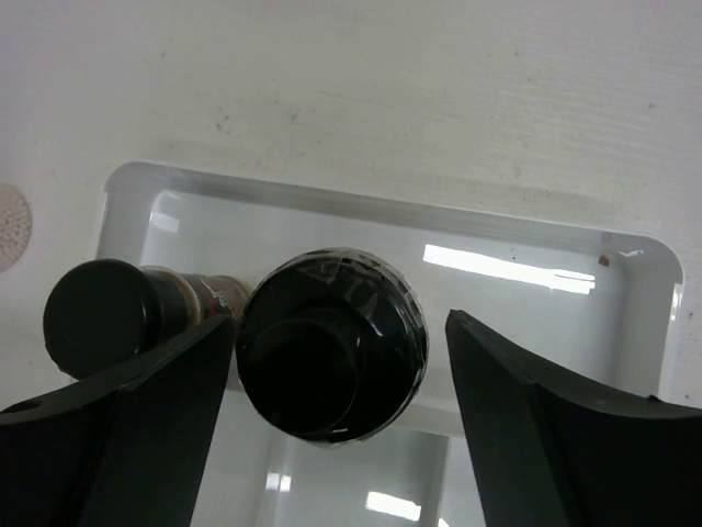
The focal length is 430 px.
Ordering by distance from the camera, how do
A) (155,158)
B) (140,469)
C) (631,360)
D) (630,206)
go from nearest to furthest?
1. (140,469)
2. (631,360)
3. (630,206)
4. (155,158)

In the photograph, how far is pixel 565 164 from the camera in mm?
230

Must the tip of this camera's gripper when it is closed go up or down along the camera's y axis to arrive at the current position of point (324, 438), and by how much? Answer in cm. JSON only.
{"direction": "down", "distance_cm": 2.8}

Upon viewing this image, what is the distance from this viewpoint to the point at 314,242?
9.37 inches

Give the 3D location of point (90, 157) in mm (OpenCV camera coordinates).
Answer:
(-159, -67, 259)

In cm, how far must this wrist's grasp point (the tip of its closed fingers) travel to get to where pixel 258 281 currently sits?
10.3

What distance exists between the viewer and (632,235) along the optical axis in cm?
18.3

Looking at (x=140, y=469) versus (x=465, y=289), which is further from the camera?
(x=465, y=289)

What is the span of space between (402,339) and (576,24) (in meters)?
0.222

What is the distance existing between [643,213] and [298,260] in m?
0.195

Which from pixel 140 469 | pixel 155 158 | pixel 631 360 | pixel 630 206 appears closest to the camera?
pixel 140 469

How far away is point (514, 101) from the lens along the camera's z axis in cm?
23.5

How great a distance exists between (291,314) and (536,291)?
0.155 meters

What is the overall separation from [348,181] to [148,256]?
12.2cm

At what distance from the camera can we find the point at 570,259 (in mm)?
223

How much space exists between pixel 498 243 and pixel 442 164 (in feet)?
0.173

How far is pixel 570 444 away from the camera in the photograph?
6.6cm

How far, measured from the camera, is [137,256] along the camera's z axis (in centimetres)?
24.4

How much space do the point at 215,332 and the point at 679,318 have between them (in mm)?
226

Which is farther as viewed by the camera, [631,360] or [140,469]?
[631,360]

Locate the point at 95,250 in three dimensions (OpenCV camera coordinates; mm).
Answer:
(-125, -8, 208)

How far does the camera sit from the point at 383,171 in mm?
240

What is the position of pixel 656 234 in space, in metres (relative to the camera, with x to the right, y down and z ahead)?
(0.159, -0.017, 0.223)

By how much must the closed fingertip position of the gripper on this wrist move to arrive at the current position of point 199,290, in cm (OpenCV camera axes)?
(-5.8, -1.0, 2.6)

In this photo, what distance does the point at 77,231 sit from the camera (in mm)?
256

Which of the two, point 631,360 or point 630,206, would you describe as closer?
point 631,360

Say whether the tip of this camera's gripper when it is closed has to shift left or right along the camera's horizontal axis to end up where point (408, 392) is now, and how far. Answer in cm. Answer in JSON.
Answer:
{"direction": "right", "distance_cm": 2.1}
